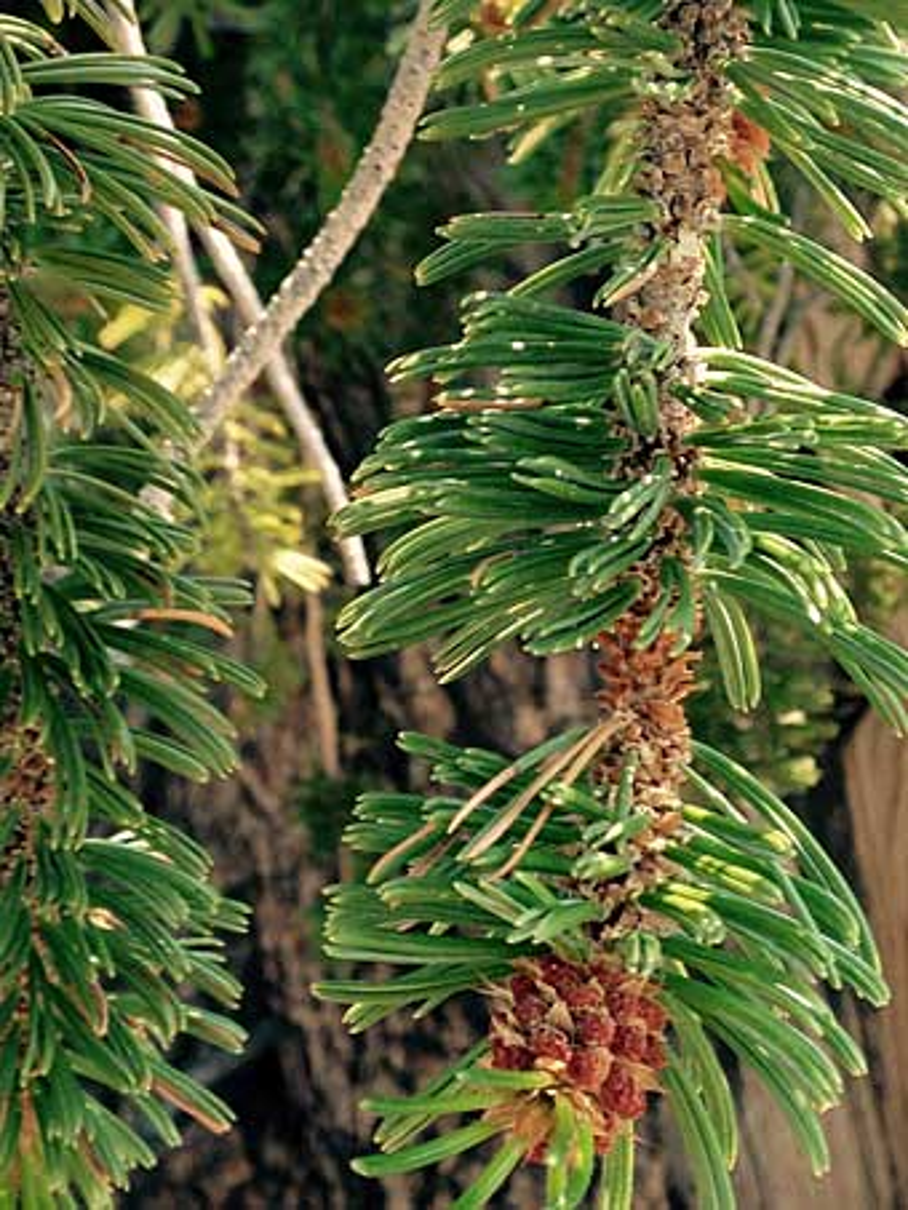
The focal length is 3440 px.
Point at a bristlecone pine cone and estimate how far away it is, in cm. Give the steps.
Position in the image: (580, 1043)
Endpoints: (551, 957), (610, 1147)
Size in pixels = sqrt((610 - 551)^2 + (1147 - 957)^2) = 199 px
Actual size: about 2.8 cm
Distance from the camera = focal length * actual size / size in pixels = 3440 * 2.8 / 199 = 48.4 cm
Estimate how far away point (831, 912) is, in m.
0.50
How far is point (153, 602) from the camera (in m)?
0.63
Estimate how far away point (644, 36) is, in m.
0.51
